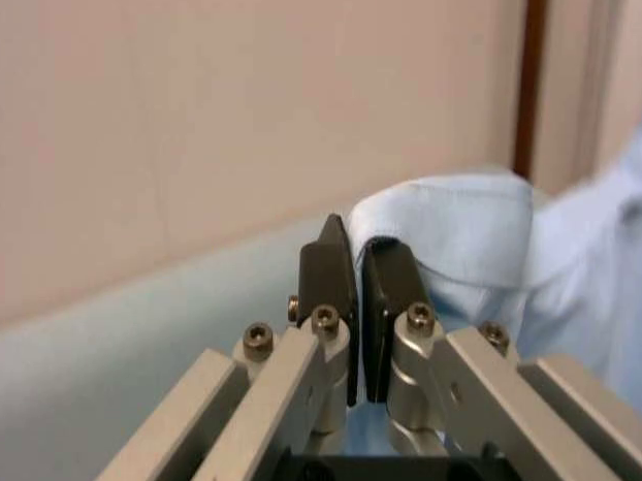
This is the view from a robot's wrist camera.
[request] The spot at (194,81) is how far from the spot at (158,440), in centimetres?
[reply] 40.1 cm
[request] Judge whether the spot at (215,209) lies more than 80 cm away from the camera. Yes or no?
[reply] no
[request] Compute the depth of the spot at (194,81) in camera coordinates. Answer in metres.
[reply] 0.403 m
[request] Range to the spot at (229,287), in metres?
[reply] 0.426 m
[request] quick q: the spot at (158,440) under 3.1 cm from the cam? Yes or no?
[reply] no
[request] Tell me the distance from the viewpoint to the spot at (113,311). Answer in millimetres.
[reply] 379 mm
